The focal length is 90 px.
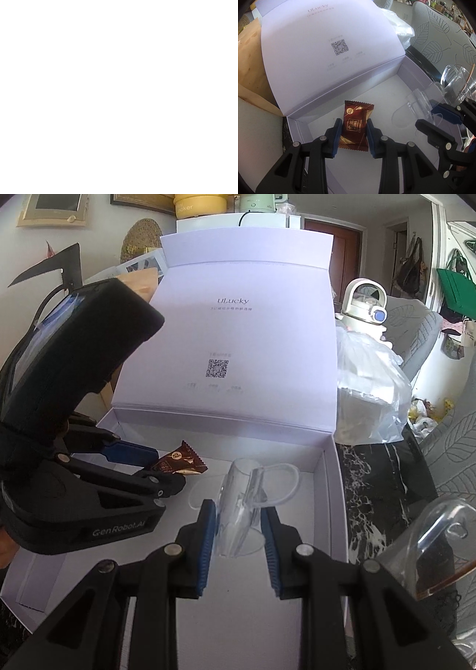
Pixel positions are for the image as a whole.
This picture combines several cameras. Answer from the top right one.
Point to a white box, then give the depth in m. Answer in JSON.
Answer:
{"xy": [413, 71], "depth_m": 0.140}

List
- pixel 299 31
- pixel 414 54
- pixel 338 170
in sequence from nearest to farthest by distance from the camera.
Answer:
pixel 299 31 → pixel 338 170 → pixel 414 54

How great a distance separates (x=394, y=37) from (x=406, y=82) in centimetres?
9.5

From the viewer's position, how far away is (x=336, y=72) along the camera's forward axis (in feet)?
0.364

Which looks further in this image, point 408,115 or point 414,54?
point 414,54

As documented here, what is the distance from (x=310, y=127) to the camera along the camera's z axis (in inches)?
5.65

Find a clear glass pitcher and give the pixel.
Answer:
(461, 83)

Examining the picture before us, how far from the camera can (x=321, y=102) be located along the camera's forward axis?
121 mm

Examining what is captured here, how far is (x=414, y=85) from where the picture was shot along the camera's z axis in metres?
0.152

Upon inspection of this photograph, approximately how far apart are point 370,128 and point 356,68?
0.077m

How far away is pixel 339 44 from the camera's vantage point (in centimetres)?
10.6

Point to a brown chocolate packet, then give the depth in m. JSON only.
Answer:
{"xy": [355, 125], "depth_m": 0.115}

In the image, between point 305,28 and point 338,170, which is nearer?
point 305,28

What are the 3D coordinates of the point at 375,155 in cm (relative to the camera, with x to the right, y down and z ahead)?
(1.9, 5.0, 6.5)

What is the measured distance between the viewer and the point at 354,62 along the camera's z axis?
0.377 feet

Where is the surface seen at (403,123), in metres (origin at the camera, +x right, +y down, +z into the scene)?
(0.087, 0.049, 0.139)

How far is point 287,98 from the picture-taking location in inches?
3.82

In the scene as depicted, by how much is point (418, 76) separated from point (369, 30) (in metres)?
0.116

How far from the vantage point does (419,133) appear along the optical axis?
5.03 inches

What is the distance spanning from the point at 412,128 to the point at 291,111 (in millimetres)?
195
